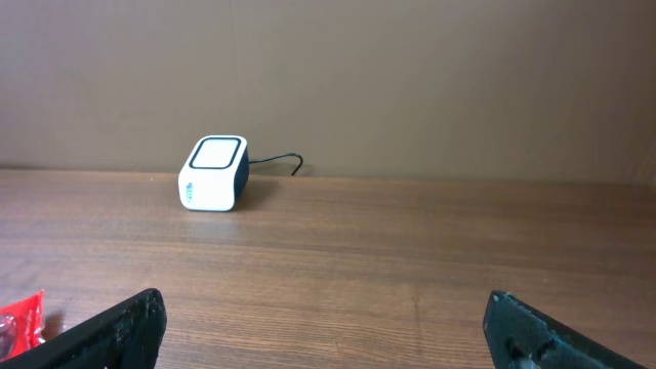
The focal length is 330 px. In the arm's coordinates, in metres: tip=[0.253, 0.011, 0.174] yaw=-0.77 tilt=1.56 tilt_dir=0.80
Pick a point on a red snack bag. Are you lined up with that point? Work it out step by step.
Red snack bag: pixel (22, 316)
Where the gripper would land if lowered straight down: below the image
Offset right in the image ≈ -0.282 m
Offset up in the image ≈ 0.153 m
Image right, in the arm's axes = (cos(yaw), sin(yaw)) = (cos(-0.77), sin(-0.77)) = (0.718, -0.696)
Image up, in the arm's axes = (-sin(yaw), cos(yaw)) = (0.696, 0.718)
Move = offset right · image right + offset up · image up = -0.282 · (0.718, -0.696) + 0.153 · (0.696, 0.718) = (-0.096, 0.306) m
Target = tip + move = (0.253, 0.011) + (-0.096, 0.306) = (0.157, 0.317) m
Distance to move = √((-0.096)² + 0.306²) = 0.321 m
Lined up (within 0.02 m)? 0.321 ≥ 0.02, so no
